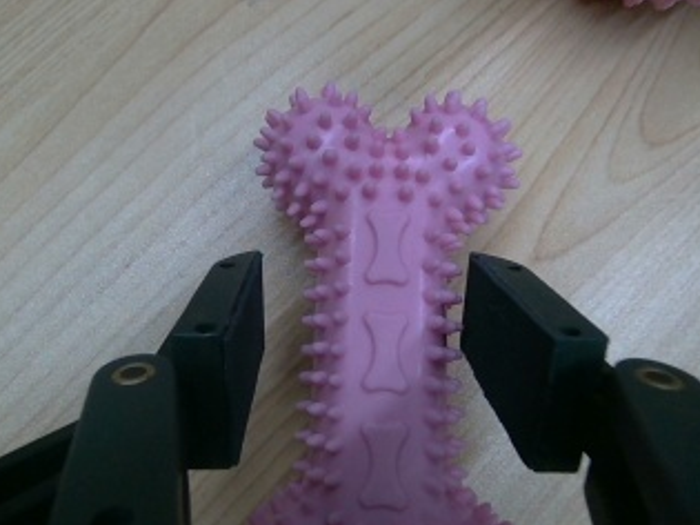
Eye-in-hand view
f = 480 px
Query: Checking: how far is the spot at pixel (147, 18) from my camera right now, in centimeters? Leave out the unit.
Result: 13.7
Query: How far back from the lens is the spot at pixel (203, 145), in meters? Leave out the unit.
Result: 0.130
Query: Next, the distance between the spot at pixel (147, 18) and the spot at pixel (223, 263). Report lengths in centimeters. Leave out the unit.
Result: 9.1
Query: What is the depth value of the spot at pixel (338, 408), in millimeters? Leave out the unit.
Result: 77
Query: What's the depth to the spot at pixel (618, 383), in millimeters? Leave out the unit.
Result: 66
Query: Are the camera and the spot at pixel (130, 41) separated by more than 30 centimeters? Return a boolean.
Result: False
